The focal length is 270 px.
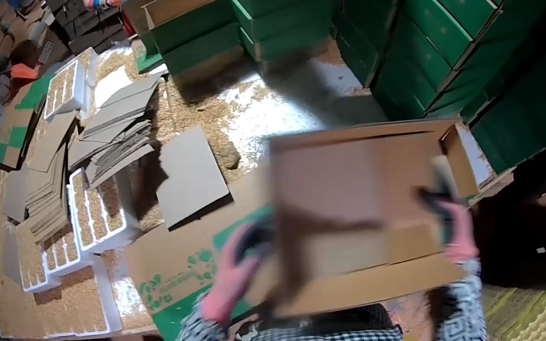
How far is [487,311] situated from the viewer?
2.433 ft

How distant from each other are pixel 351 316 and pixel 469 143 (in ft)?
2.30

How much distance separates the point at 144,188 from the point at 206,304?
1.399ft

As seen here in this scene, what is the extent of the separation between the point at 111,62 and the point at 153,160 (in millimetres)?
646

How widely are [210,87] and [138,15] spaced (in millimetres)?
390

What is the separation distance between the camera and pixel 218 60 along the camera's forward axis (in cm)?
80.1

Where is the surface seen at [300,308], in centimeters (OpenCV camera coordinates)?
(3.9, 20.5, 35.8)

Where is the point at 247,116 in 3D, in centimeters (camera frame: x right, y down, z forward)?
(-7.7, -16.3, 79.8)

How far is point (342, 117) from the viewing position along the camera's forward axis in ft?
2.59

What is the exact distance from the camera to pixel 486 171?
67.2 centimetres

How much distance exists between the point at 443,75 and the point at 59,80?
127.8 centimetres

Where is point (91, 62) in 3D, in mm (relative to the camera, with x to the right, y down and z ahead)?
(-820, -478, 918)

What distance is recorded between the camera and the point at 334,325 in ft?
1.39

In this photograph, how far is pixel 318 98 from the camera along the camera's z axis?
2.649 feet

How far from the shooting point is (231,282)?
348mm

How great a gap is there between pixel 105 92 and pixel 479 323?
131.1cm

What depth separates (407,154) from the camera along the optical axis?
0.35 m

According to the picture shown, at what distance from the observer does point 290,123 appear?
0.78 meters
